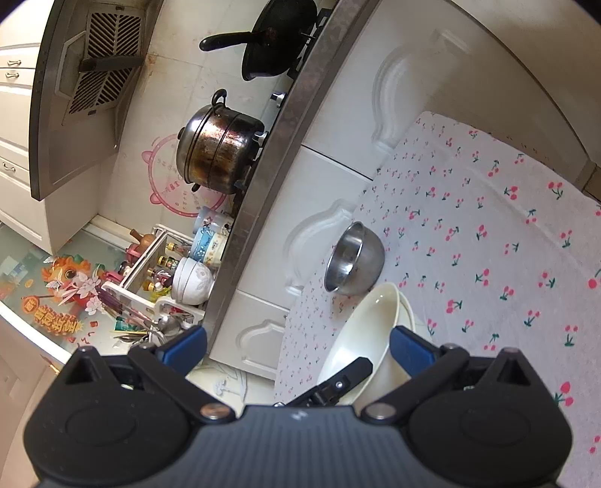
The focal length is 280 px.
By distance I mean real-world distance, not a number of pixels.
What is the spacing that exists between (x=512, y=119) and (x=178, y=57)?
0.976 meters

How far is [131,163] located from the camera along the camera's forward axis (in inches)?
37.28

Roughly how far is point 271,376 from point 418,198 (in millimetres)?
775

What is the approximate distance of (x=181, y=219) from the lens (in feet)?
3.583

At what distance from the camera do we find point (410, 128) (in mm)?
385

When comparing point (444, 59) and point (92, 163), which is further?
point (92, 163)

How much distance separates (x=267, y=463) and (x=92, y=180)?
132.7 centimetres

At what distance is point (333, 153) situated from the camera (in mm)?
441

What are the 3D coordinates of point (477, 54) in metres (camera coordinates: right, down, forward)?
(0.294, -0.344, 0.290)

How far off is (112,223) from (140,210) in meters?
0.197

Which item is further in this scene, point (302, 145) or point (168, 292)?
point (168, 292)

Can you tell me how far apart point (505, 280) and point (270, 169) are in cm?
39.1

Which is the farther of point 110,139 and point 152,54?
point 110,139

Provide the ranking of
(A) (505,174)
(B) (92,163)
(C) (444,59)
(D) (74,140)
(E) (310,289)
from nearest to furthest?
(A) (505,174) → (C) (444,59) → (E) (310,289) → (D) (74,140) → (B) (92,163)

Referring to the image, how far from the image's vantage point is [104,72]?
0.547m

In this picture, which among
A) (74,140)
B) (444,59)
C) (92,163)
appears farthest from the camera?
(92,163)

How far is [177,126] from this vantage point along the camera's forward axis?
85.7cm

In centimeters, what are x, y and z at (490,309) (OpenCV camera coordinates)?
(12.0, 2.9, 14.5)

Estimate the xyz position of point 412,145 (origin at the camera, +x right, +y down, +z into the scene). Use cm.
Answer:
(16.4, -17.1, 35.8)

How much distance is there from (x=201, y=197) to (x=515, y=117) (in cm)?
103.4

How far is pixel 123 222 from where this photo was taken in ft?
3.683

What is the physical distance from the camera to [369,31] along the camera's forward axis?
1.003 feet

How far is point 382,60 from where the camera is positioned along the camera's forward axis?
1.095ft
